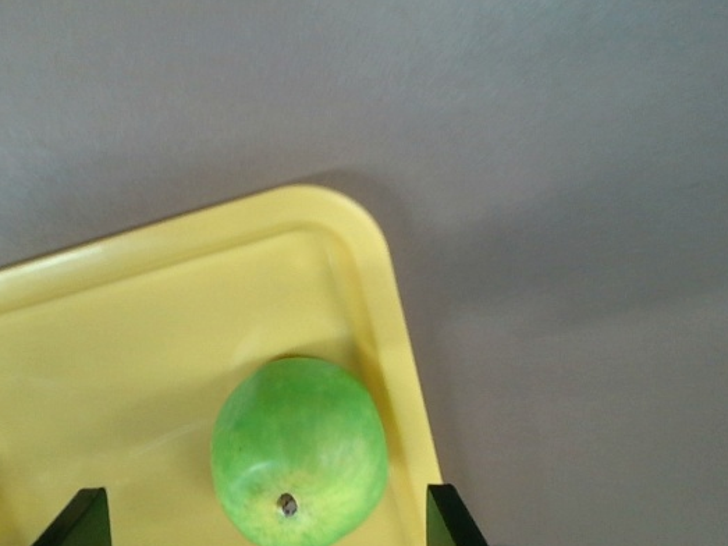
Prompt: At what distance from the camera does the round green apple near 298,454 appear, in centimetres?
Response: Estimated at 21.0 centimetres.

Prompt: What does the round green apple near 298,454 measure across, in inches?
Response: 3.0 inches or so.

